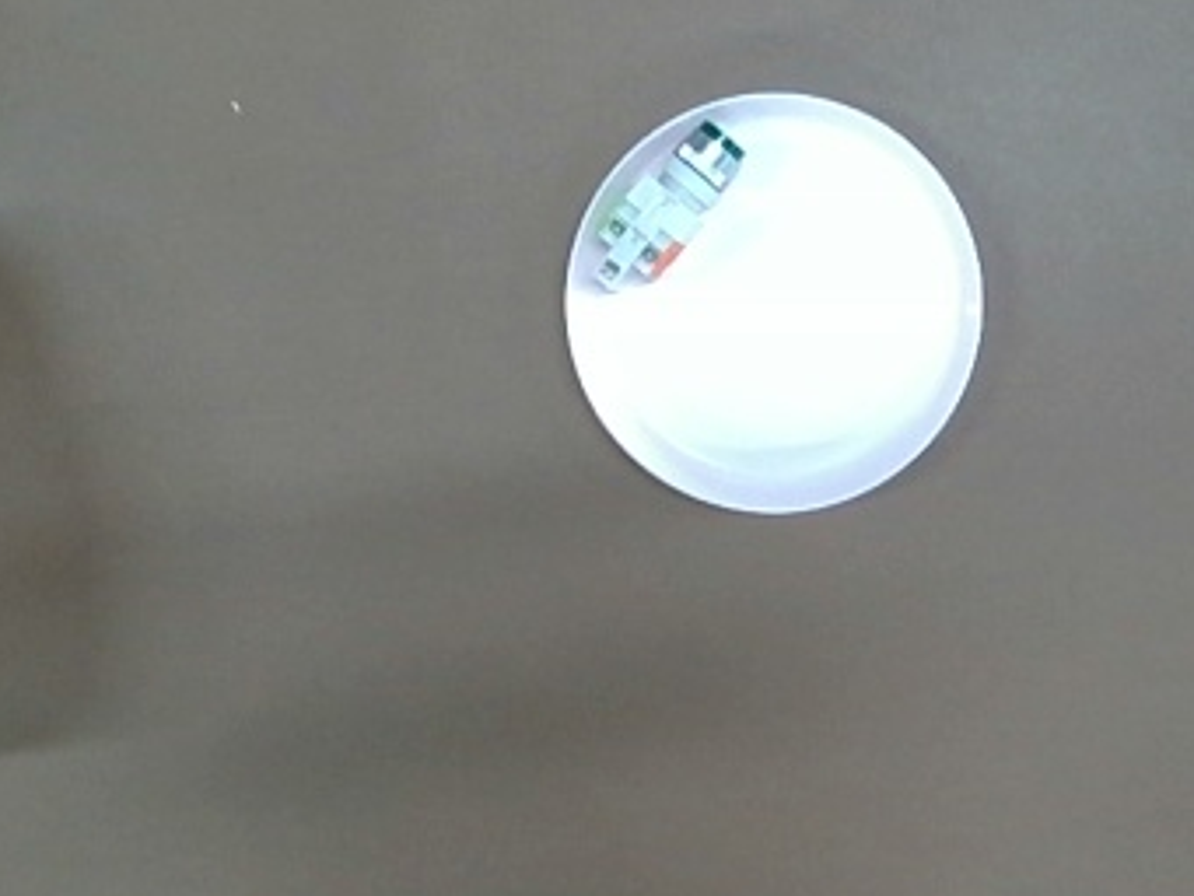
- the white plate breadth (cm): 18.5
